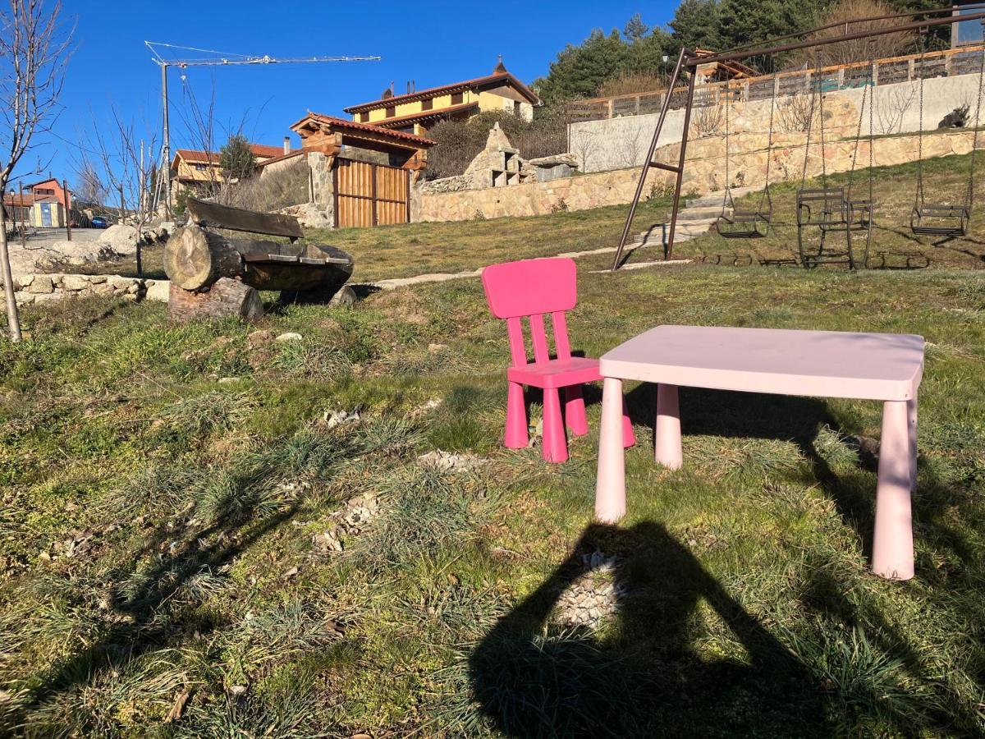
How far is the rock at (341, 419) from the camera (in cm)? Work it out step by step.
Edge pixels: (323, 420), (360, 417)
True size ≈ 21.8 cm
Apparent size = √((360 - 323)² + (420 - 417)²) = 37 px
Focal length ≈ 650 px
Distance from the camera = focal length · true size / apparent size = 650 · 21.8 / 37 = 383.0 cm
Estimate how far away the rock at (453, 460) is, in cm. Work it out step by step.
Edge pixels: (418, 457), (482, 465)
True size ≈ 30.9 cm
Apparent size = √((482 - 418)² + (465 - 457)²) = 64 px
Distance from the camera = focal length · true size / apparent size = 650 · 30.9 / 64 = 313.8 cm
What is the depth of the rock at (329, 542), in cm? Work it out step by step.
Edge pixels: (313, 544), (342, 544)
True size ≈ 11.3 cm
Apparent size = 342 - 313 = 29 px
Distance from the camera = focal length · true size / apparent size = 650 · 11.3 / 29 = 253.3 cm
